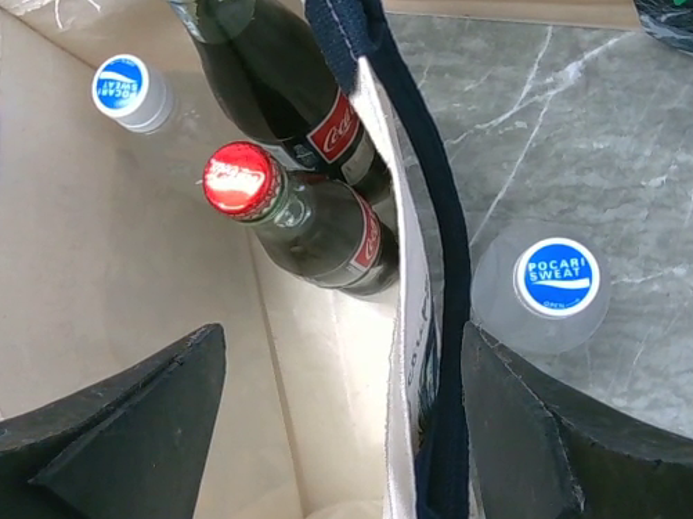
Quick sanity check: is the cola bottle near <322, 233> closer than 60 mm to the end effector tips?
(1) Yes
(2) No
2
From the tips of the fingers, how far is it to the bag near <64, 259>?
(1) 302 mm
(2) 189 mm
2
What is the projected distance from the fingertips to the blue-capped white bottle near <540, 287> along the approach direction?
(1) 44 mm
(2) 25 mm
1
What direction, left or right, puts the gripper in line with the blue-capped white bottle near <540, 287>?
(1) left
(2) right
2
